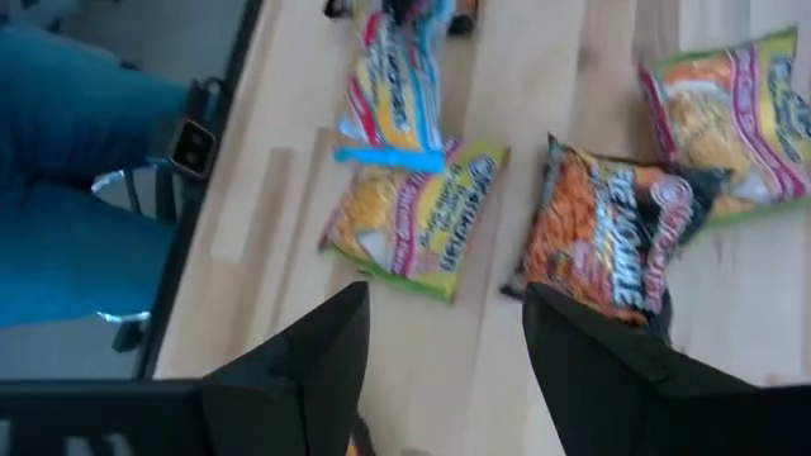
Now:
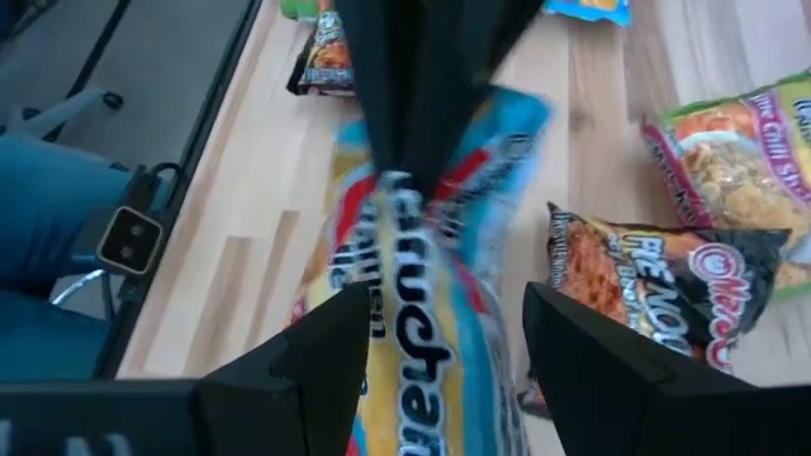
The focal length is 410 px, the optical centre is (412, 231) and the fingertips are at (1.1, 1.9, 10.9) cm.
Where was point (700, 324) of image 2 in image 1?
[648, 238]
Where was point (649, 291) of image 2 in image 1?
[616, 212]
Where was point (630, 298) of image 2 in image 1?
[601, 216]
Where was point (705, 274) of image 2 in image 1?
[661, 200]
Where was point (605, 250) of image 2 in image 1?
[588, 177]
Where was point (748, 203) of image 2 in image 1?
[709, 145]
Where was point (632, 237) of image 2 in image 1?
[611, 168]
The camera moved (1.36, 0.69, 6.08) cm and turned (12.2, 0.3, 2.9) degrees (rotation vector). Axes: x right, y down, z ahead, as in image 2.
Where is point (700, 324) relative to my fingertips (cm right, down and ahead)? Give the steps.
In image 1: (648, 238)
Lens distortion: small
With the camera's turn undone = (648, 238) rotated by (-12.2, -0.3, -2.9) degrees = (653, 314)
Disparity in x = 653 - 700 = -47 px
Pixels from centre = 653 - 412 = 241 px
Depth = (focal length * move right - pixels from centre * move ahead) / disparity = (410 * 1.36 - 241 * 6.08) / (-47) = (557.6 - 1465.28) / (-47) = -907.68 / (-47) = 19.3 cm
Right of the camera: about 13.7 cm
Down from the camera: about 4.5 cm
From the fingertips = (right, down, depth) - fingertips = (13.7, 4.5, 19.3) - (1.1, 1.9, 10.9) = (12.6, 2.6, 8.4) cm
Is that point where the fingertips would close? no
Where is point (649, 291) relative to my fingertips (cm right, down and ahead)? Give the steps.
In image 1: (616, 212)
Lens distortion: small
With the camera's turn undone = (616, 212) rotated by (-12.2, -0.3, -2.9) degrees = (616, 289)
Disparity in x = 616 - 649 = -33 px
Pixels from centre = 616 - 412 = 204 px
Depth = (focal length * move right - pixels from centre * move ahead) / disparity = (410 * 1.36 - 204 * 6.08) / (-33) = (557.6 - 1240.32) / (-33) = -682.72 / (-33) = 20.7 cm
Right of the camera: about 12.1 cm
Down from the camera: about 3.1 cm
From the fingertips = (right, down, depth) - fingertips = (12.1, 3.1, 20.7) - (1.1, 1.9, 10.9) = (11.0, 1.2, 9.8) cm
Is that point where the fingertips would close? no
